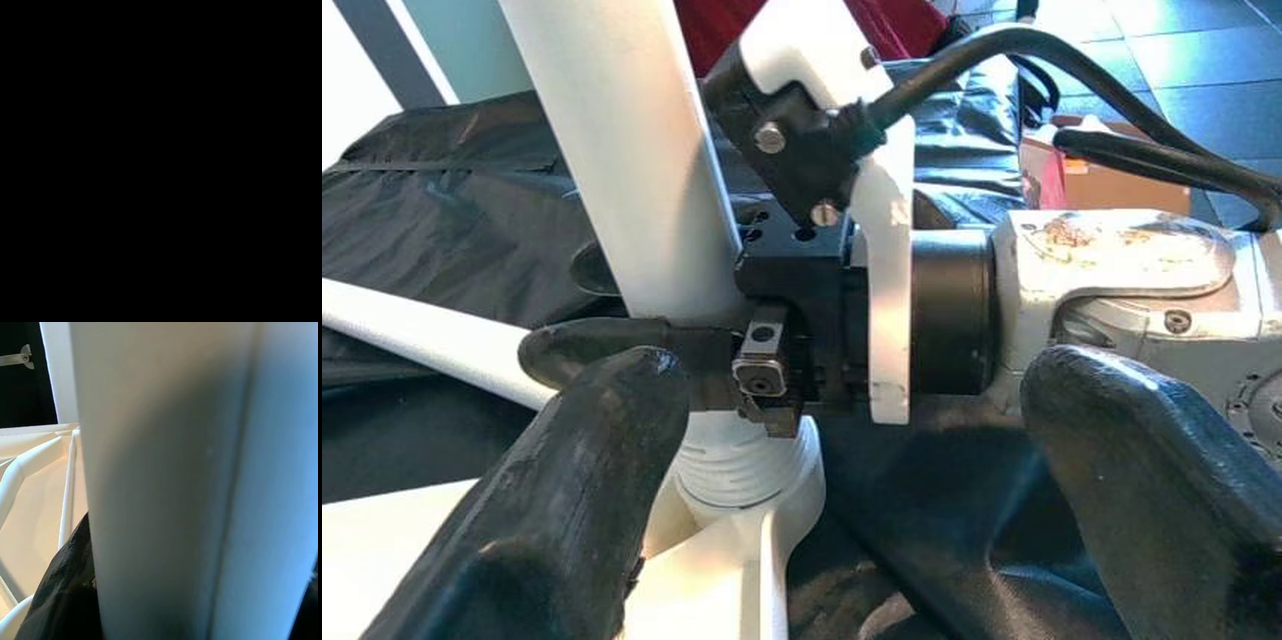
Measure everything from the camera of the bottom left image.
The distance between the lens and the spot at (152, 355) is 4.5 cm.
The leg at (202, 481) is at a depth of 5.0 cm.
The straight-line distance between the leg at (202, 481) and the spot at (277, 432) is 1.6 cm.
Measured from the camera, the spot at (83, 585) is 6.0 cm away.
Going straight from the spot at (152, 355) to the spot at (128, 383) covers 0.6 cm.
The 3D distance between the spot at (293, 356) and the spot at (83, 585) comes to 6.0 cm.
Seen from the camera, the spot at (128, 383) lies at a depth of 4.8 cm.
